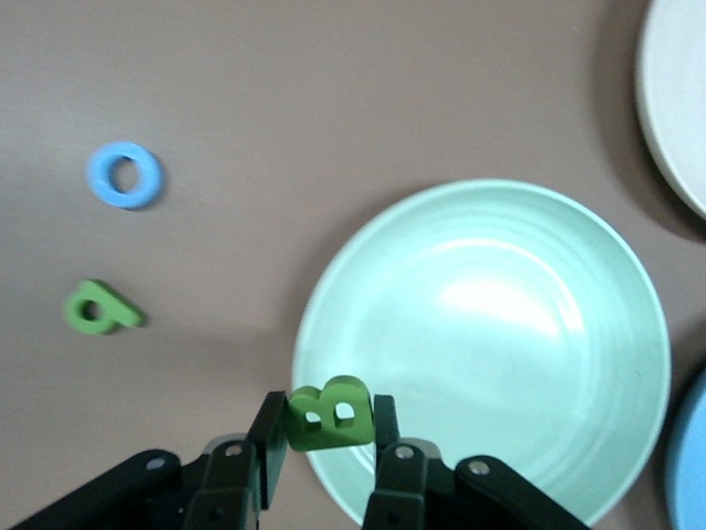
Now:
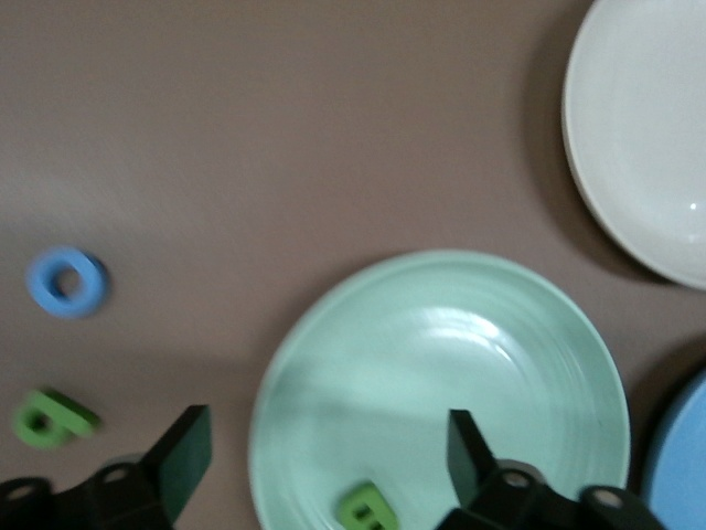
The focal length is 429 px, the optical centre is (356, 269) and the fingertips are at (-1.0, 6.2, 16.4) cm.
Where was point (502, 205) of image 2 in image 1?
[564, 147]
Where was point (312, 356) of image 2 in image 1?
[360, 272]
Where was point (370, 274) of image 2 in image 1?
[427, 194]
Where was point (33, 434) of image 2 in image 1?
[83, 321]
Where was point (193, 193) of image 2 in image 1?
[256, 104]
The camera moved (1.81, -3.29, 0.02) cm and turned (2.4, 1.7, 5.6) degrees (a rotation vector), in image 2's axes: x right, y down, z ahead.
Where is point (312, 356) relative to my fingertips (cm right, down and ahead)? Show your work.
Same point in image 1: (360, 272)
Lens distortion: small
Without the rotation = (360, 272) rotated by (-2.4, -1.7, -5.6) degrees = (348, 290)
Parallax in y = 290 − 356 = -66 px
Pixels from centre = 290 − 269 = 21 px
Depth = (focal length × move down − pixels from centre × move ahead) ÷ parallax = (429 × (-3.29) − 21 × 0.02) ÷ (-66) = (-1411.41 − 0.42) ÷ (-66) = -1411.83 ÷ (-66) = 21.4 cm
Right of the camera = (x − centre x) × depth ÷ focal length = (312 − 356) × 21.4 ÷ 429 = -2.2 cm
Down from the camera = (y − centre y) × depth ÷ focal length = (356 − 269) × 21.4 ÷ 429 = 4.3 cm
Offset = (right, down, depth) − fingertips = (-2.2, 4.3, 21.4) − (-1.0, 6.2, 16.4) = (-1.2, -1.9, 5.0) cm
Would closing now pinch that exact spot? no
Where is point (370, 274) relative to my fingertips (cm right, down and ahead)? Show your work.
Same point in image 1: (427, 194)
Lens distortion: small
Without the rotation = (427, 194) rotated by (-2.4, -1.7, -5.6) degrees = (407, 207)
Parallax in y = 207 − 274 = -67 px
Pixels from centre = 207 − 269 = -62 px
Depth = (focal length × move down − pixels from centre × move ahead) ÷ parallax = (429 × (-3.29) − (-62) × 0.02) ÷ (-67) = (-1411.41 − (-1.24)) ÷ (-67) = -1410.17 ÷ (-67) = 21.0 cm
Right of the camera = (x − centre x) × depth ÷ focal length = (370 − 356) × 21.0 ÷ 429 = 0.7 cm
Down from the camera = (y − centre y) × depth ÷ focal length = (274 − 269) × 21.0 ÷ 429 = 0.2 cm
Offset = (right, down, depth) − fingertips = (0.7, 0.2, 21.0) − (-1.0, 6.2, 16.4) = (1.7, -6.0, 4.6) cm
Would closing now pinch that exact spot? no
